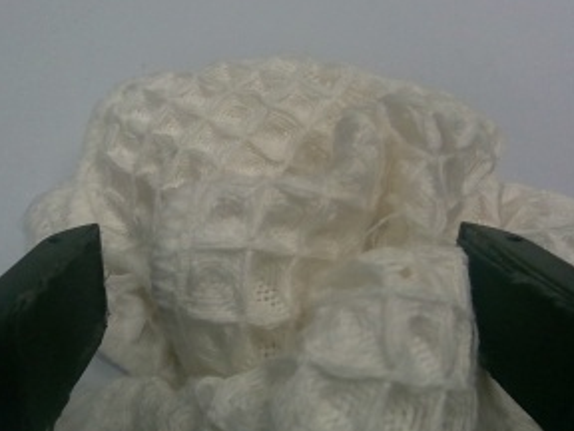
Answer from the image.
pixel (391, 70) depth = 18.7 cm
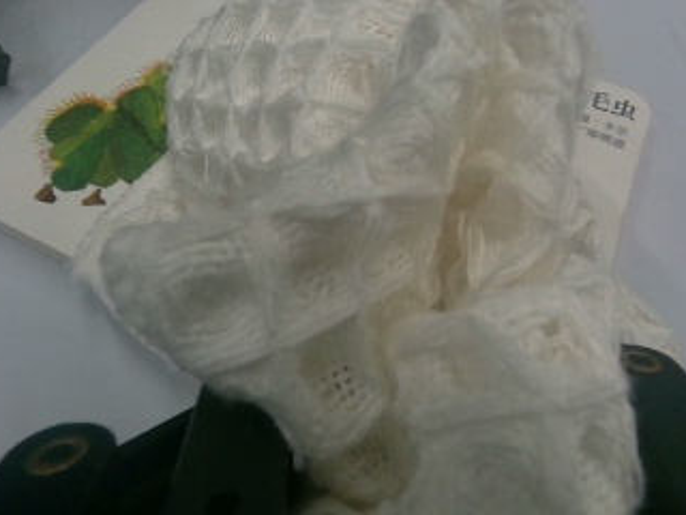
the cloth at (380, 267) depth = 6.6 cm
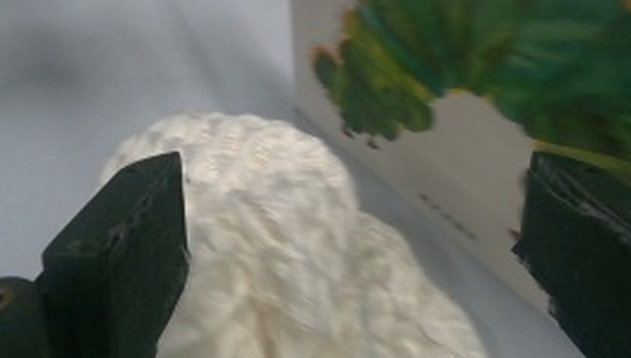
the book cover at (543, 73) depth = 11.8 cm
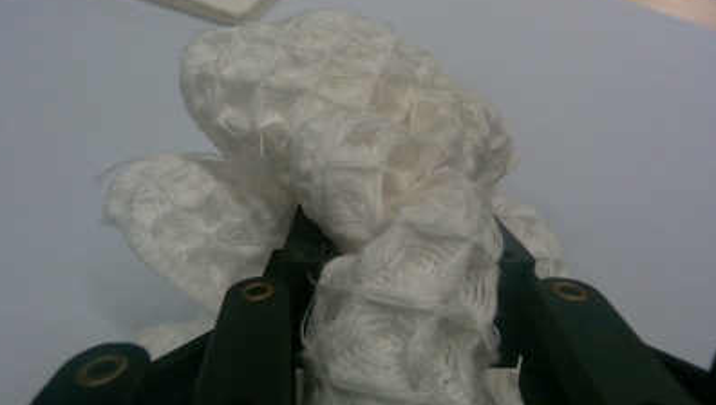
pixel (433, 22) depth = 28.6 cm
